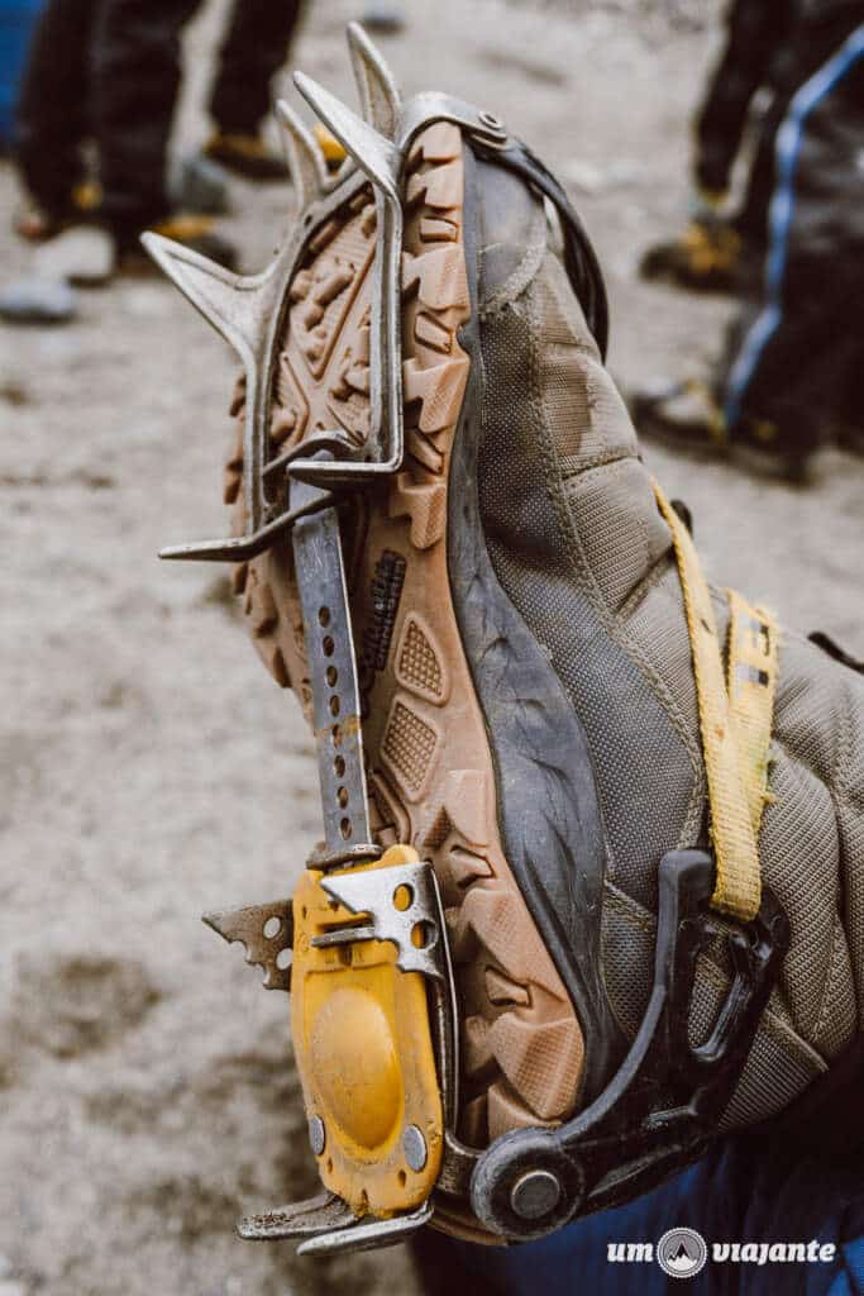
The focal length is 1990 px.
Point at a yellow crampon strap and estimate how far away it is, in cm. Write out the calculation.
Pixel: (728, 720)
Endpoints: (654, 484), (748, 919)
Size in the image = sqrt((748 - 654)^2 + (919 - 484)^2) = 445 px
True size ≈ 11.8 cm
Depth = focal length * true size / size in the image = 1990 * 11.8 / 445 = 52.8 cm
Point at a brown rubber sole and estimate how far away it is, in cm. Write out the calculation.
Pixel: (413, 629)
Endpoints: (342, 209), (497, 1134)
Size in the image = sqrt((497 - 342)^2 + (1134 - 209)^2) = 938 px
True size ≈ 23.9 cm
Depth = focal length * true size / size in the image = 1990 * 23.9 / 938 = 50.7 cm
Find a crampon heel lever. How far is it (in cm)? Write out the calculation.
Pixel: (649, 1076)
Endpoints: (521, 1239), (769, 894)
Size in the image = sqrt((769 - 521)^2 + (1239 - 894)^2) = 425 px
True size ≈ 10.5 cm
Depth = focal length * true size / size in the image = 1990 * 10.5 / 425 = 49.2 cm
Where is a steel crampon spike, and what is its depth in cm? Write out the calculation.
Pixel: (216, 292)
Endpoints: (148, 232), (262, 334)
Size in the image = sqrt((262 - 148)^2 + (334 - 232)^2) = 153 px
True size ≈ 4.4 cm
Depth = focal length * true size / size in the image = 1990 * 4.4 / 153 = 57.2 cm
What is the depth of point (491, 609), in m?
0.51
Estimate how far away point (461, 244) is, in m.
0.51
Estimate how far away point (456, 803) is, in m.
0.50
